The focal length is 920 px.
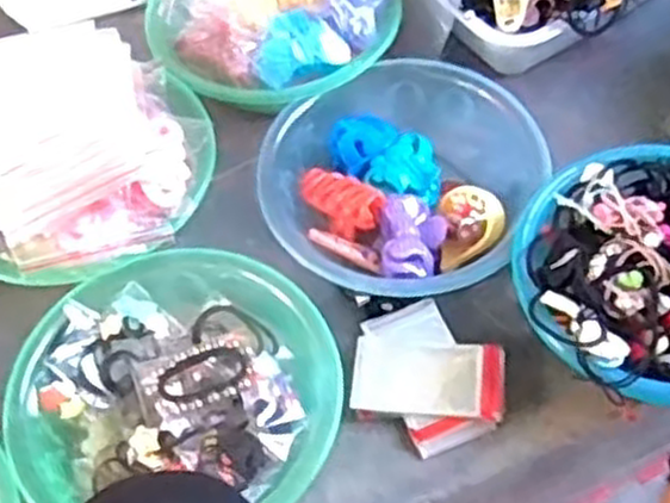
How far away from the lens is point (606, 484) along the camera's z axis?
85.4cm

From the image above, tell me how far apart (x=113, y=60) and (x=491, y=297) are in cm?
37.9

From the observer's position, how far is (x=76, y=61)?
0.77 metres

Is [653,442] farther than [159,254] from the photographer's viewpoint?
Yes

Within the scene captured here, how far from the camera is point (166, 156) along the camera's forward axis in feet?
2.46

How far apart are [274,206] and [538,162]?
0.23 m

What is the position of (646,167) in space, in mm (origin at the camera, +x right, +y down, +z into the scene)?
(257, -69, 750)

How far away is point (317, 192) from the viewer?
802mm

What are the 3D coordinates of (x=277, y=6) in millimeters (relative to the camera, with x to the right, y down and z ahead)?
(-52, -221, 832)

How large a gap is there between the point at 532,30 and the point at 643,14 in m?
0.18

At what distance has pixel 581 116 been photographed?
88.9 centimetres

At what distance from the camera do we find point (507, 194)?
80.1 cm

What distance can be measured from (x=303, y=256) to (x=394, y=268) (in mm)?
77

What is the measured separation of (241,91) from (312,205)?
126mm

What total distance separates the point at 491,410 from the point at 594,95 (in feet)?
1.21

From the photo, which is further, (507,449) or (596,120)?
(596,120)

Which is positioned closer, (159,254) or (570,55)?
(159,254)

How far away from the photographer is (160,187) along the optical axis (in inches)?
29.25

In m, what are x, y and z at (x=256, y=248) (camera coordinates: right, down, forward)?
(-0.069, -0.002, 0.811)

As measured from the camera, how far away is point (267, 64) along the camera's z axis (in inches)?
32.45

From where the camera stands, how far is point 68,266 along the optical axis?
71.8 cm
